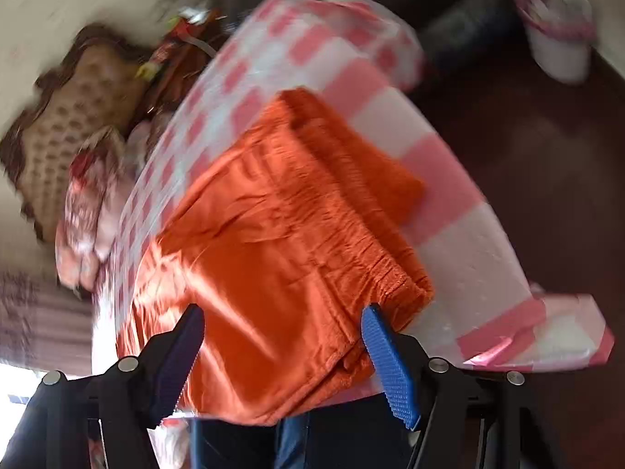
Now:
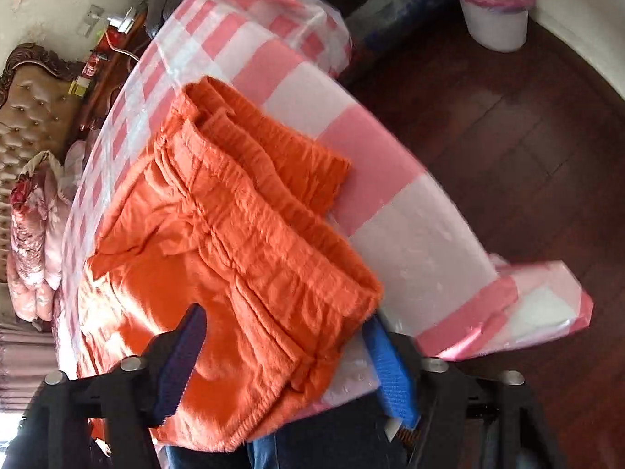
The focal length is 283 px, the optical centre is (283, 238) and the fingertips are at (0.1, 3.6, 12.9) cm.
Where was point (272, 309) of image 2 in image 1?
[341, 297]
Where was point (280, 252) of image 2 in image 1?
[357, 250]
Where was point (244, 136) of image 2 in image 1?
[337, 147]
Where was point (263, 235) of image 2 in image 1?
[344, 235]
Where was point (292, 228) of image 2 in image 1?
[370, 232]
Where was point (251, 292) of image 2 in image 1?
[325, 281]
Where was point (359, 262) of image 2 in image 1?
[421, 268]
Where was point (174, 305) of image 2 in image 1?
[249, 288]
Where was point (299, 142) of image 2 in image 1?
[382, 159]
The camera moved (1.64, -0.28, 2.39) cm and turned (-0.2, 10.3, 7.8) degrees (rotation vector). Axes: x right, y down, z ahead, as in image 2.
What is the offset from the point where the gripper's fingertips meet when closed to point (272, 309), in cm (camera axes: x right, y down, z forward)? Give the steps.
Same point in image 1: (341, 297)
Lens distortion: too large to triangulate
Depth by eye ≈ 12.1 cm
Right of the camera = (x - centre x) · depth / focal length = (272 - 283) · 12.1 / 283 = -0.5 cm
Down from the camera = (y - centre y) · depth / focal length = (309 - 238) · 12.1 / 283 = 3.0 cm
Offset = (right, down, depth) - fingertips = (-0.5, 3.0, 12.1) - (0.1, 3.6, 12.9) = (-0.6, -0.6, -0.8) cm
Is that point where the fingertips would close? yes
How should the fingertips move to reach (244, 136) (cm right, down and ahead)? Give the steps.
Same point in image 1: (337, 147)
Lens distortion: too large to triangulate
Depth by eye ≈ 14.7 cm
Right of the camera ≈ -2.1 cm
Down from the camera ≈ -5.6 cm
Offset = (right, down, depth) - fingertips = (-2.1, -5.6, 14.7) - (0.1, 3.6, 12.9) = (-2.2, -9.2, 1.8) cm
Is that point where the fingertips would close? no
